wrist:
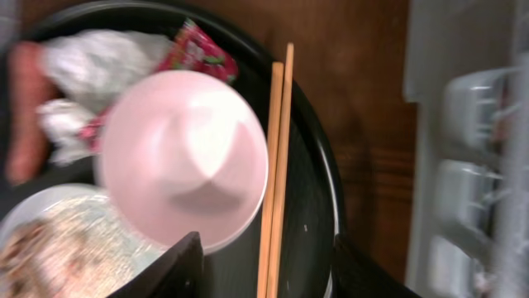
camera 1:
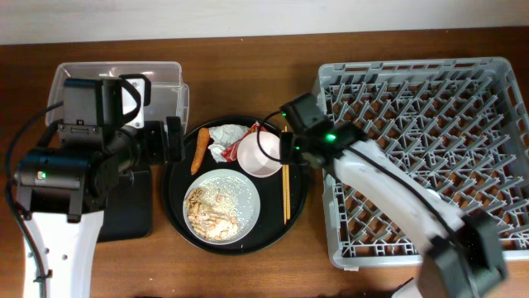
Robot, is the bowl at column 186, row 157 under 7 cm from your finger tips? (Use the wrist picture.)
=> no
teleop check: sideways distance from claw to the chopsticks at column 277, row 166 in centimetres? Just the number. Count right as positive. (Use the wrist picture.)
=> +1.0
